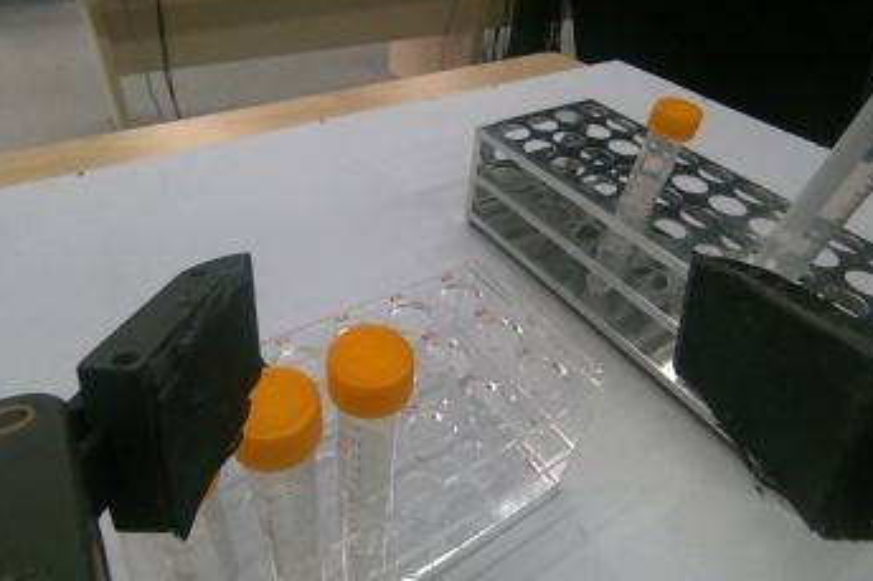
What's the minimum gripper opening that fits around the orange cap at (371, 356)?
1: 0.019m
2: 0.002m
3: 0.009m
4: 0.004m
1
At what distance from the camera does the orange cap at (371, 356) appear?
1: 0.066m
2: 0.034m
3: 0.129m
3
